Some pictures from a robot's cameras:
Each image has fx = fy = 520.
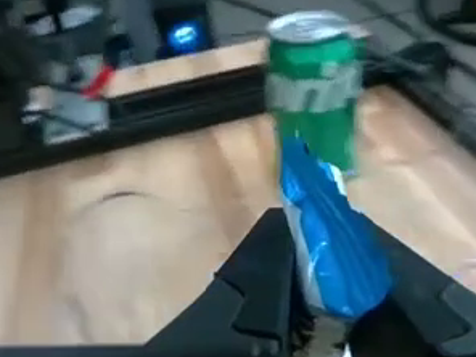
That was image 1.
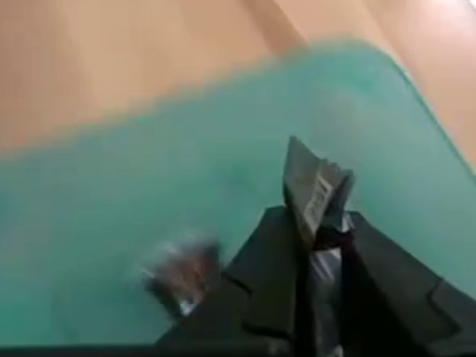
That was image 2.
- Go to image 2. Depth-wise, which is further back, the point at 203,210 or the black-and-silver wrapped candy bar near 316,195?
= point at 203,210
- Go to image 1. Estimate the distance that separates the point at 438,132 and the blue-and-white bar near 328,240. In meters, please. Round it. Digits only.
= 0.39
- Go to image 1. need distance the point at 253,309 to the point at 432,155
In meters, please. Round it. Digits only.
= 0.38
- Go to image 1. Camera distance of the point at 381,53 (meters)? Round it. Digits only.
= 0.52
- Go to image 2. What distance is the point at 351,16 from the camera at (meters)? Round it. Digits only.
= 0.24
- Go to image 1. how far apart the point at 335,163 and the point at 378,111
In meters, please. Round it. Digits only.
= 0.12
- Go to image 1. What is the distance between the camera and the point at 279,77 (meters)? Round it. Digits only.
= 0.35
